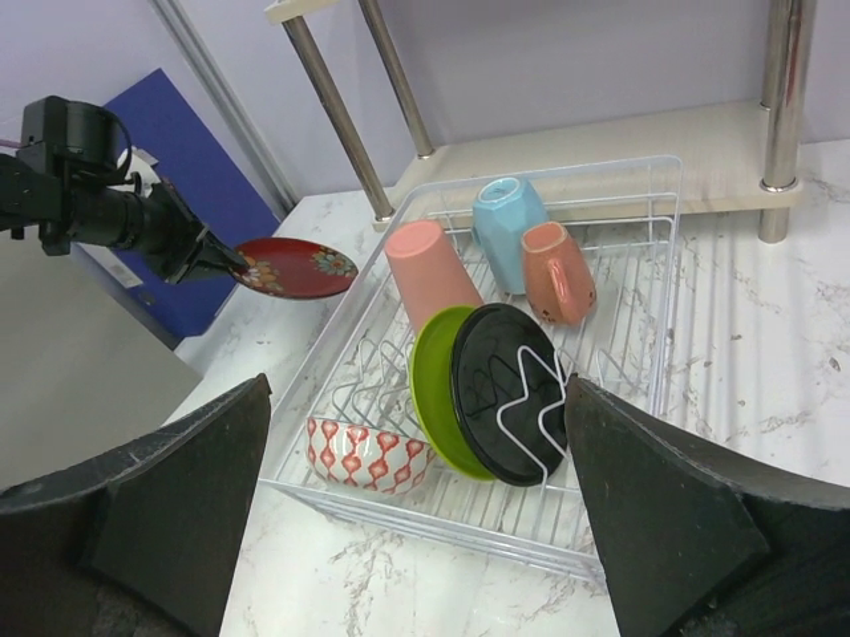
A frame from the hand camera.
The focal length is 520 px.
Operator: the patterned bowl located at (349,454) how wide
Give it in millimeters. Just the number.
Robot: 46
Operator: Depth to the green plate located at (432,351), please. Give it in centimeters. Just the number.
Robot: 42.3
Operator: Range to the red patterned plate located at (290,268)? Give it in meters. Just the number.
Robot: 0.648
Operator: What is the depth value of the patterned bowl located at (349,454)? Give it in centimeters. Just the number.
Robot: 38.3
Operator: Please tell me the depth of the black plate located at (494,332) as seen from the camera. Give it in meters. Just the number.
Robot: 0.428
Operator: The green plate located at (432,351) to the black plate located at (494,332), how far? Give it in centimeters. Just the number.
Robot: 5.4
